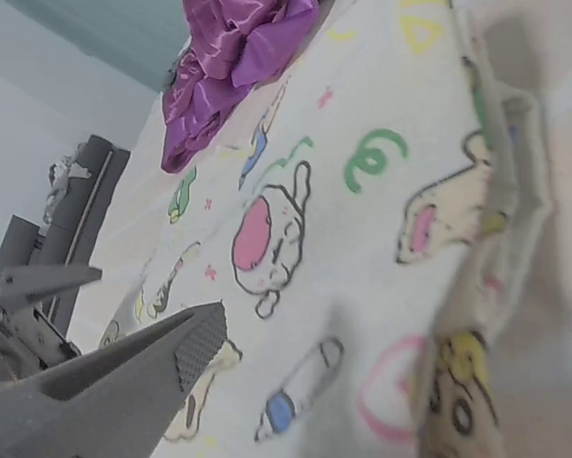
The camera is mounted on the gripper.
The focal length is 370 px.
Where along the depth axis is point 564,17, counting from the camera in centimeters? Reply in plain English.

In this image, the depth of point 564,17 is roughly 8.7 cm.

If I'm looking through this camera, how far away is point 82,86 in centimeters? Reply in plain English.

The depth at point 82,86 is 221.3 cm.

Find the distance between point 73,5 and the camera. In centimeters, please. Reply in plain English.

Seen from the camera, point 73,5 lies at a depth of 185.3 cm.

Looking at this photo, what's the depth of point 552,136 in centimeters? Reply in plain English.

The camera sees point 552,136 at a depth of 8.6 cm.

